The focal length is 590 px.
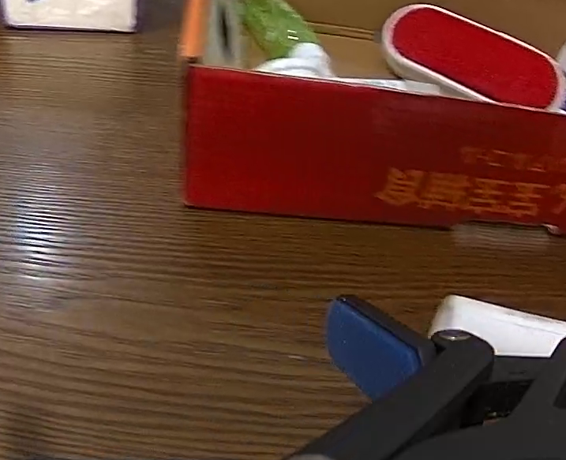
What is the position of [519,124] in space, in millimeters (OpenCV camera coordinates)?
(103, -41, 236)

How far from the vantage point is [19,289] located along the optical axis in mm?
209

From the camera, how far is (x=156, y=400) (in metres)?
0.187

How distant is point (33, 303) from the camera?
0.674ft

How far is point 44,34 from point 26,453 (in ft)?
1.036

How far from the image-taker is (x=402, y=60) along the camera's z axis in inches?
14.78

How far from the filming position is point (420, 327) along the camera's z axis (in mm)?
231

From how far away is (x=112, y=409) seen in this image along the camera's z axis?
0.591ft

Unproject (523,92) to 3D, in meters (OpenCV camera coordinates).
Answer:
(0.154, -0.079, 0.341)

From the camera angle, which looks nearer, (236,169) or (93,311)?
(93,311)

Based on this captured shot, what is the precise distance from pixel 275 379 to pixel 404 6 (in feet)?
1.077

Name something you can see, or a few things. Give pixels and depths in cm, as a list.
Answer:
- white bottle (507, 328): 19.7 cm

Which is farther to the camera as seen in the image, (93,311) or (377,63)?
(377,63)

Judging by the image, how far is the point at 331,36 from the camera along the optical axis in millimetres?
431

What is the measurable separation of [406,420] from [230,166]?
0.178 meters

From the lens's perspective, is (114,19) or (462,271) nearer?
(462,271)

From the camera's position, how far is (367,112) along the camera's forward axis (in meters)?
0.228

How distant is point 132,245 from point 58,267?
0.032m
